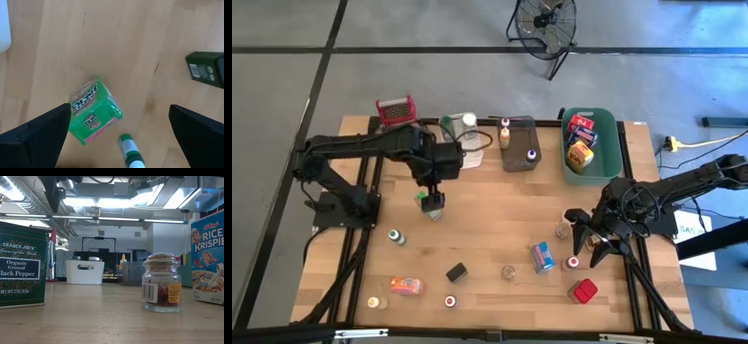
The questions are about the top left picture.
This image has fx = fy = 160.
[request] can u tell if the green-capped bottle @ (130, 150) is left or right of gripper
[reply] Right, as far as I can tell.
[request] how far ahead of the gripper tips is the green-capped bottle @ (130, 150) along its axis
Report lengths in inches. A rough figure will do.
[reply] 6 inches along the approach axis.
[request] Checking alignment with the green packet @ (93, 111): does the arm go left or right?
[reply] It's left for the green packet @ (93, 111).
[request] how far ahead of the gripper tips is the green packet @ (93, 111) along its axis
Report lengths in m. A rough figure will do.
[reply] 0.08 meters or so.
